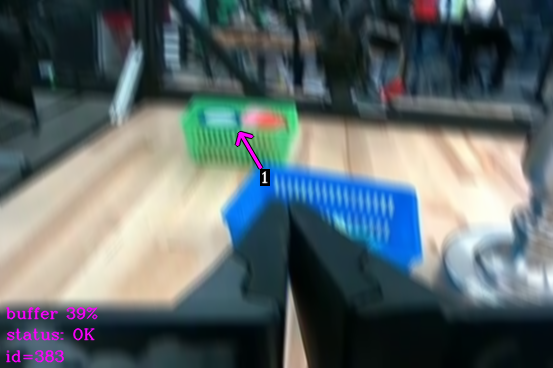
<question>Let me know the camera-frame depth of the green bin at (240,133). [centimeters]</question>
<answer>54.4</answer>
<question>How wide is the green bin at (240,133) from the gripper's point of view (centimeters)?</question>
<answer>14.8</answer>
